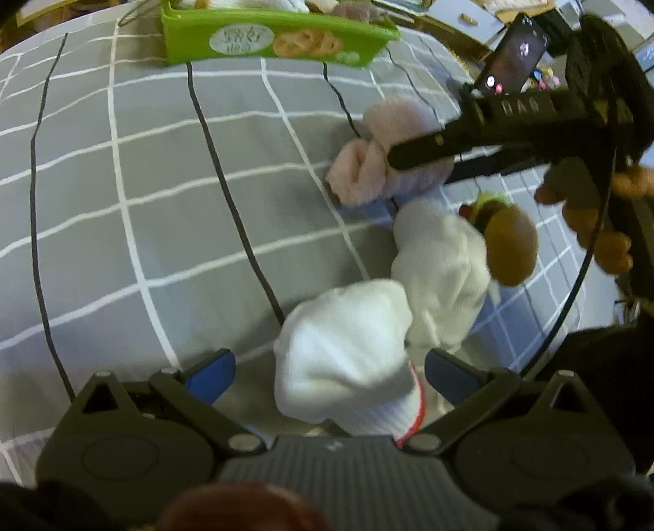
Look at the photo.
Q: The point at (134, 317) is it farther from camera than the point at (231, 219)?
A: No
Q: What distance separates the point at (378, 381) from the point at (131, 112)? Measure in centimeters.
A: 24.9 centimetres
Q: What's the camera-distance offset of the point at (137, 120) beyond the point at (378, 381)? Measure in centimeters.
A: 4.3 centimetres
